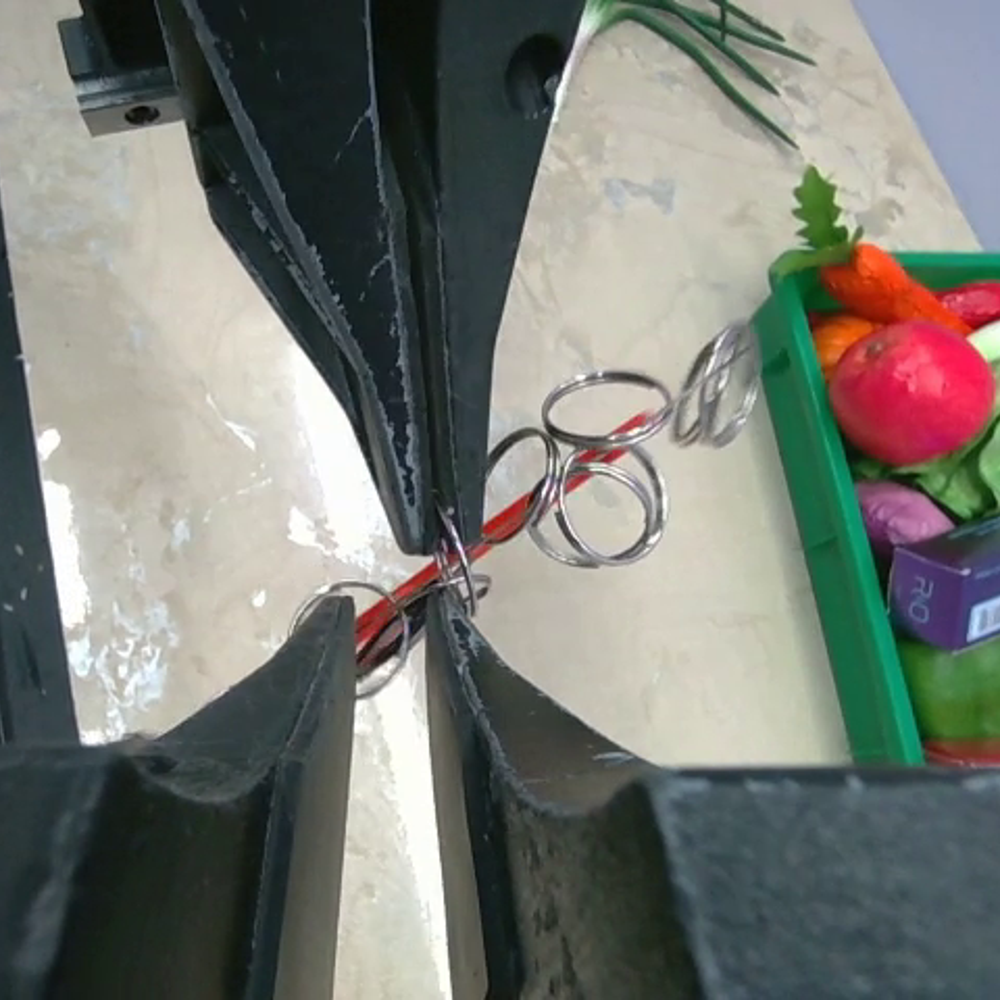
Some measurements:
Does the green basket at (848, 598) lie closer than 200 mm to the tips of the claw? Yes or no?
No.
